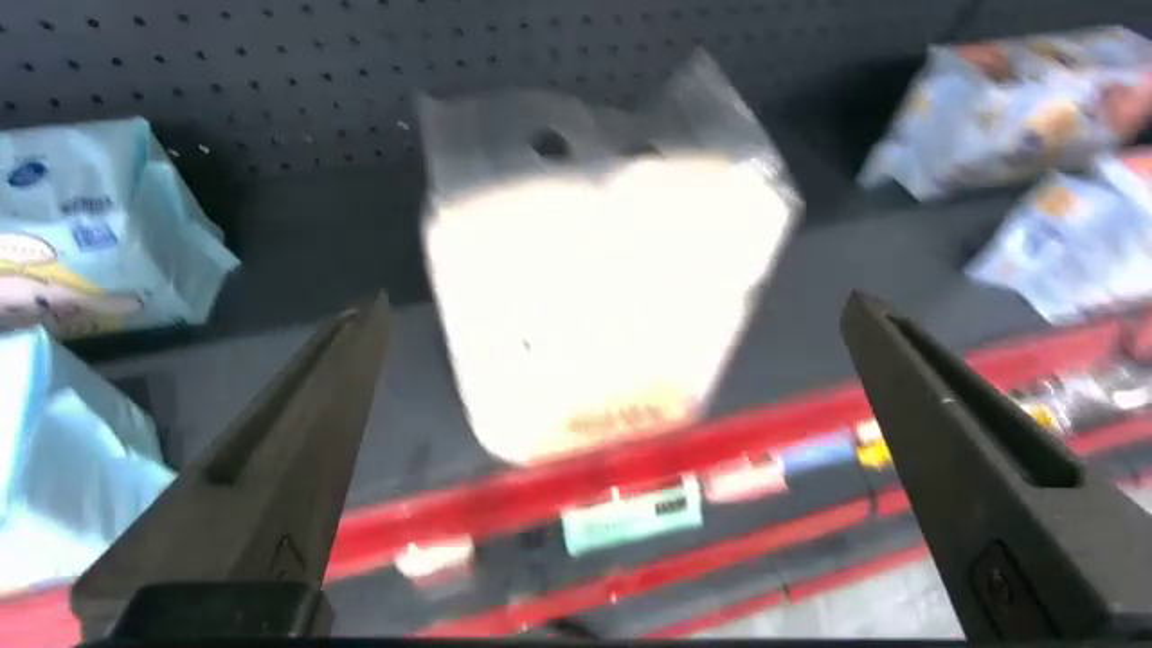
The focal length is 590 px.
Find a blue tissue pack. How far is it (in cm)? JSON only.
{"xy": [117, 261], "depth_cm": 33.2}
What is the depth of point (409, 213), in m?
0.47
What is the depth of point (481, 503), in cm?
35.4
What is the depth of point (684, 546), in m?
0.73
